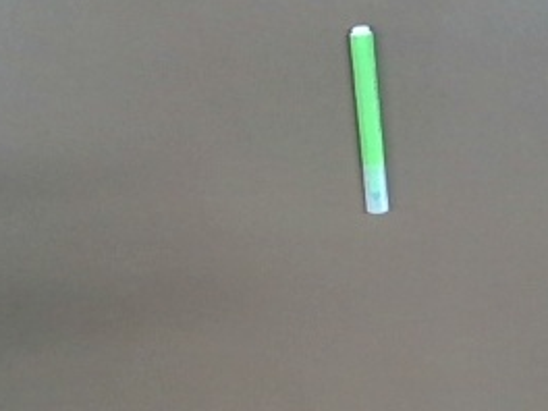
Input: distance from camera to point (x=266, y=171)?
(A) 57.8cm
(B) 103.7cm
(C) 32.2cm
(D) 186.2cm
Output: (A) 57.8cm
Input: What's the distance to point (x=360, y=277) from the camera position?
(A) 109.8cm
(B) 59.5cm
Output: (B) 59.5cm
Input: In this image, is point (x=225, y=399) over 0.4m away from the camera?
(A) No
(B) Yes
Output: (B) Yes
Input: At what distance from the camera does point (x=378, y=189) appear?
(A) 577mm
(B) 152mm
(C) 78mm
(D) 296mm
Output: (A) 577mm
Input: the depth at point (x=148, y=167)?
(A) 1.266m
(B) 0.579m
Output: (B) 0.579m
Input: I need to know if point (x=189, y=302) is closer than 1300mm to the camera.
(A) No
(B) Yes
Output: (B) Yes
